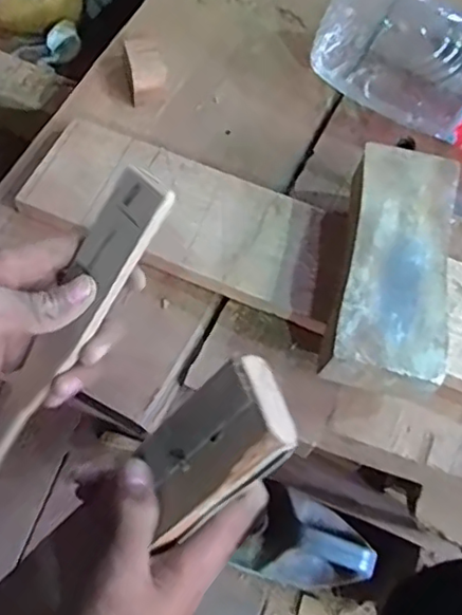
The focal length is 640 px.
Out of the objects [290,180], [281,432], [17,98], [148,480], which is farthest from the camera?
[17,98]

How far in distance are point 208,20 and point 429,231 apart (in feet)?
0.938

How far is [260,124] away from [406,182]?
142 millimetres

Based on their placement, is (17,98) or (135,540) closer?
(135,540)

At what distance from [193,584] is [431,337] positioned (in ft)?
0.637

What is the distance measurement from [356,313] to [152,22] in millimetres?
325

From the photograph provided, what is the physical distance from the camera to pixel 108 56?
20.72 inches

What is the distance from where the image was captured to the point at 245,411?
286 millimetres

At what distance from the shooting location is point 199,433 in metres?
0.303

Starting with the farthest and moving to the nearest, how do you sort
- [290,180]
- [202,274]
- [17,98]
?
[17,98] → [290,180] → [202,274]

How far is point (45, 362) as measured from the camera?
0.320 m

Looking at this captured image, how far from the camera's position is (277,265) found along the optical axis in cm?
44.4

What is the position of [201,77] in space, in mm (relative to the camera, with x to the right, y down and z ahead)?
(-25, -190, 529)

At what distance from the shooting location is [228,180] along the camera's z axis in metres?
0.472

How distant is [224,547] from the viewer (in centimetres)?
31.5

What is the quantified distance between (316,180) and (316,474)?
0.321 metres

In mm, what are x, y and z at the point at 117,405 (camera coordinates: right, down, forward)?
(-74, 64, 420)

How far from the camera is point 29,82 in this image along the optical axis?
559 mm

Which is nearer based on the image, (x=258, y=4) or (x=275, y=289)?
(x=275, y=289)

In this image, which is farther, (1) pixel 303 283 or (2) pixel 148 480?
(1) pixel 303 283

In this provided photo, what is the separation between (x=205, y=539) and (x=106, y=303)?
0.123 m

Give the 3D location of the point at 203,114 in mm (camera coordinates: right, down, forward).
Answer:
(-22, -156, 518)

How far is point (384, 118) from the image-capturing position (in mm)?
530
